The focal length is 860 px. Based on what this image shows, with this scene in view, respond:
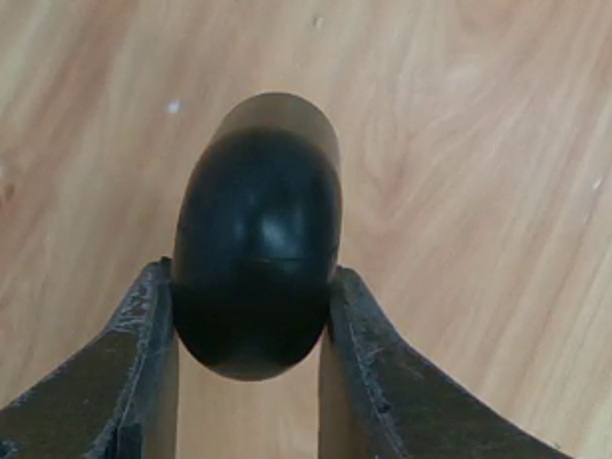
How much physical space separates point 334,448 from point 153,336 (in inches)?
1.06

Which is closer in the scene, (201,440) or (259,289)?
(259,289)

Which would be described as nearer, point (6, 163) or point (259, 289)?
point (259, 289)

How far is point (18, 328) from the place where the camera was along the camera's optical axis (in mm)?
231

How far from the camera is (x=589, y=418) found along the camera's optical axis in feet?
0.799

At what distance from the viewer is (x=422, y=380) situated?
0.098m

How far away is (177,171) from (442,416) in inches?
6.30

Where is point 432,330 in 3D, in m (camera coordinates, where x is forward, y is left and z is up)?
(0.241, -0.034, -0.028)

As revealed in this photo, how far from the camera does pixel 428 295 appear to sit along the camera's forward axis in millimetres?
241

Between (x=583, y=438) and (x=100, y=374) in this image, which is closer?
(x=100, y=374)

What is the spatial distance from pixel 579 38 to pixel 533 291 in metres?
0.074

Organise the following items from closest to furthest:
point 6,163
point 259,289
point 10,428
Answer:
point 10,428 → point 259,289 → point 6,163

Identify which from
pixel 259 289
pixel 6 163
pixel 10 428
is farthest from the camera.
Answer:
pixel 6 163

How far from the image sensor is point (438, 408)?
0.090 metres

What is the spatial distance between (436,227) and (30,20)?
0.418 ft

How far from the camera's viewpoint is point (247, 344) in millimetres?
119

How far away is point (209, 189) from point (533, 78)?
0.153 m

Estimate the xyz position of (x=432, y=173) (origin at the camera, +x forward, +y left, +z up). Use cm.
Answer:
(24.3, -3.5, 1.6)

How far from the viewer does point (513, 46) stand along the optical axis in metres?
0.246

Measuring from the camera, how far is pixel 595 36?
9.78 inches

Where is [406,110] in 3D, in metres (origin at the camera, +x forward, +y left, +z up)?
(0.243, -0.028, 0.034)

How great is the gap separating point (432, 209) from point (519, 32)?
0.057 meters

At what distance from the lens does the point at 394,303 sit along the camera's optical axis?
0.788 feet
